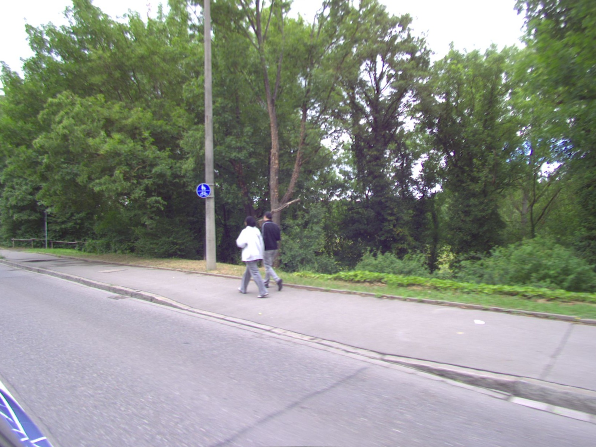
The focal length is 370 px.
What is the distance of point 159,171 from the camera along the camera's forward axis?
1415cm

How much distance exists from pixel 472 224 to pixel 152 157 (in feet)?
55.1

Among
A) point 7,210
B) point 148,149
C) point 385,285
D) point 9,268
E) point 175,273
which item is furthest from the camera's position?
point 7,210

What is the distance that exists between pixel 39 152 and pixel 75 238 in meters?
21.1

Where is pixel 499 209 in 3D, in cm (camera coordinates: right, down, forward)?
(1074, -70, 1966)

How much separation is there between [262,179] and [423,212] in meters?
15.1

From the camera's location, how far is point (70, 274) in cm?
1329

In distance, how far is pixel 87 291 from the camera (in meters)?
10.5

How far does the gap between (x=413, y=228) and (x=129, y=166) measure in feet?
64.0

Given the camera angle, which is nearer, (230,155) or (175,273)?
(175,273)

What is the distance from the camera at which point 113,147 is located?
14013 millimetres

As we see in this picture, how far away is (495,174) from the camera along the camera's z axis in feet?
63.2

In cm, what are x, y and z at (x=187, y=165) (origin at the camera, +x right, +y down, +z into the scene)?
(-423, -216, 1426)

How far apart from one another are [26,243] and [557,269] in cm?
3674

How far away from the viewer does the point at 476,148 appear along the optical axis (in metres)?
20.1

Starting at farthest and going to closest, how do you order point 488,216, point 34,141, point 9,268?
1. point 488,216
2. point 9,268
3. point 34,141

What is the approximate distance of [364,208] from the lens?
22.5 m

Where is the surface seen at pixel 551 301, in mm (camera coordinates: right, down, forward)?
(4336, 1290, 6309)

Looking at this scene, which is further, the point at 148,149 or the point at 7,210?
the point at 7,210

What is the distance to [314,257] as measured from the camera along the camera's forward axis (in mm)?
13982

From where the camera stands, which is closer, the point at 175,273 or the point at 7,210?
the point at 175,273

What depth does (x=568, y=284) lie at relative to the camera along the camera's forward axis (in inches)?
346

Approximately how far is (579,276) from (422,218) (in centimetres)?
1841
